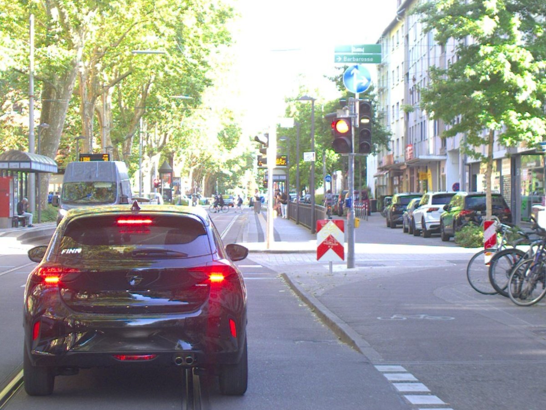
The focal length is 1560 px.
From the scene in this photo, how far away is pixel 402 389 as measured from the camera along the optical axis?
12491mm

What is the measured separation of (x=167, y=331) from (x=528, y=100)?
36521 mm

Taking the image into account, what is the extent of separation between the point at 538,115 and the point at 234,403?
35.6 metres

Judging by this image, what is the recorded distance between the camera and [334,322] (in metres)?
19.2

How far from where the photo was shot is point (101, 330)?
36.0 feet

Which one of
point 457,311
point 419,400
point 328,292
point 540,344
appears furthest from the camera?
point 328,292

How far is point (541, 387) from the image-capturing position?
12730mm

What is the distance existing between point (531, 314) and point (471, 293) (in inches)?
155

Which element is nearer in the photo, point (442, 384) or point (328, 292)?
point (442, 384)

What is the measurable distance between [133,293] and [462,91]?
1466 inches

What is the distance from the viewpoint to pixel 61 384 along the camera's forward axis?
1153 centimetres

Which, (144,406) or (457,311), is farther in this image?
(457,311)

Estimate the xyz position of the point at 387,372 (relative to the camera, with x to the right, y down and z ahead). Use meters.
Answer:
(0.99, 1.44, 13.57)

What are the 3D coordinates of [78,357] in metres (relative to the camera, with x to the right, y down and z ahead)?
(-1.38, 1.07, 11.02)

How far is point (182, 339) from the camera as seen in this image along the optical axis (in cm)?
1102

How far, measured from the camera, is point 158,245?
1138 cm

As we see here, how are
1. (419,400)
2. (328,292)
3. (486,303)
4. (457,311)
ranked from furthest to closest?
(328,292), (486,303), (457,311), (419,400)

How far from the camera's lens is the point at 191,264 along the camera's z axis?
1116 cm

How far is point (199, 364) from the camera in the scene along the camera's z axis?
11.3 m

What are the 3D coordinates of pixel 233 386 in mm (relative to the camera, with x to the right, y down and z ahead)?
(-295, 1350, 11717)

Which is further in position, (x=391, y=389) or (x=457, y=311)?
(x=457, y=311)

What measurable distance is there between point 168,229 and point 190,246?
0.31m

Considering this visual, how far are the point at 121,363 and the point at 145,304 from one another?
1.48 feet
